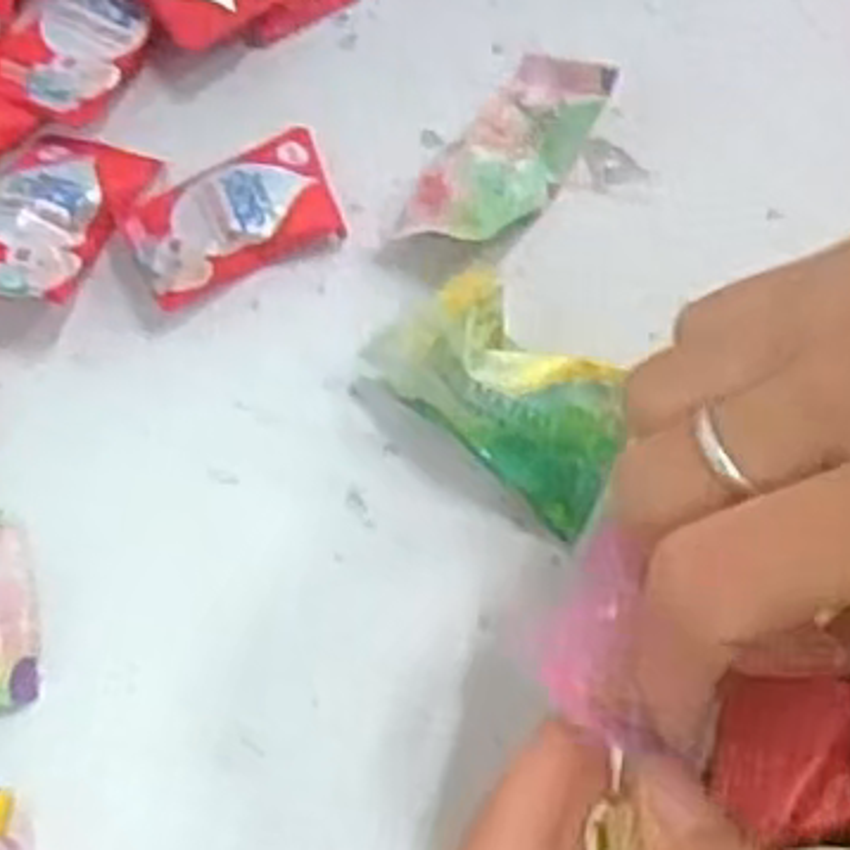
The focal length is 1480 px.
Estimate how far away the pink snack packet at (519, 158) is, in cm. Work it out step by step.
Endpoints: (597, 62), (437, 235)
Physical size ≈ 5.8 cm
Apparent size = sqrt((597 - 437)^2 + (235 - 62)^2) = 236 px
Distance from the camera = focal length * physical size / apparent size = 1480 * 5.8 / 236 = 36.4 cm
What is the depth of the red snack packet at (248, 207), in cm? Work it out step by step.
Endpoints: (135, 261), (330, 177)
Physical size ≈ 5.2 cm
Apparent size = sqrt((330 - 135)^2 + (261 - 177)^2) = 212 px
Distance from the camera = focal length * physical size / apparent size = 1480 * 5.2 / 212 = 36.3 cm
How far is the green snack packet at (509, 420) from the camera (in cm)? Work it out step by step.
Endpoints: (377, 334), (589, 520)
Physical size ≈ 6.4 cm
Apparent size = sqrt((589 - 377)^2 + (520 - 334)^2) = 282 px
Distance from the camera = focal length * physical size / apparent size = 1480 * 6.4 / 282 = 33.6 cm
